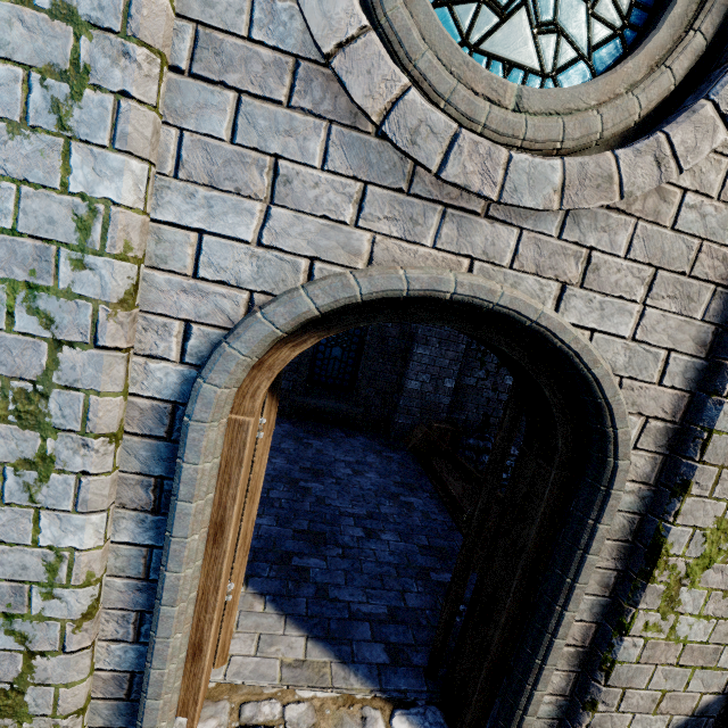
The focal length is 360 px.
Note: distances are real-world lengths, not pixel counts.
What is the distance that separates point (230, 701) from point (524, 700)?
1.86m

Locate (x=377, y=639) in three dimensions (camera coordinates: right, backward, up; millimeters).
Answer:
(110, -3051, -2312)

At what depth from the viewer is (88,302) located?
142 cm

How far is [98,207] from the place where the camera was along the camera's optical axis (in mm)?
1359

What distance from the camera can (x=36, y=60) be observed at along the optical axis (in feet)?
4.09

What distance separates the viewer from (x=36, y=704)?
5.75ft

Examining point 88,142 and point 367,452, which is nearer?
point 88,142

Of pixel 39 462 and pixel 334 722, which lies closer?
pixel 39 462

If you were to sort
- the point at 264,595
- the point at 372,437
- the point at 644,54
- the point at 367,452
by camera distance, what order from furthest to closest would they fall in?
1. the point at 372,437
2. the point at 367,452
3. the point at 264,595
4. the point at 644,54

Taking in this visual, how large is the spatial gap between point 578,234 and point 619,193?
0.76 feet

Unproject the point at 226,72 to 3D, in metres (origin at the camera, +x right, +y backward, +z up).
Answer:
(-0.53, -1.42, 1.14)

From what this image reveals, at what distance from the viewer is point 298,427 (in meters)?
7.15

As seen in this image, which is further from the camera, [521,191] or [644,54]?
[644,54]

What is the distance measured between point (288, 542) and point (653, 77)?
4526mm

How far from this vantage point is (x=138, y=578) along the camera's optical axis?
5.91ft

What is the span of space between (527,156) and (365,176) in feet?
2.35

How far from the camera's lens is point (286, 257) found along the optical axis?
158cm

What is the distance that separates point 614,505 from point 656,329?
0.94 metres

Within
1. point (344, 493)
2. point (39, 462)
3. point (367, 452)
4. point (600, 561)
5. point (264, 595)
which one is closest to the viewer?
point (39, 462)

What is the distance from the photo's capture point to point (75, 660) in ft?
5.71

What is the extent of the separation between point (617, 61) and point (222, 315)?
2306 millimetres

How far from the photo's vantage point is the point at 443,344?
7.31m

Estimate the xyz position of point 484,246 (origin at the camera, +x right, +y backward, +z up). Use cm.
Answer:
(55, -168, 54)
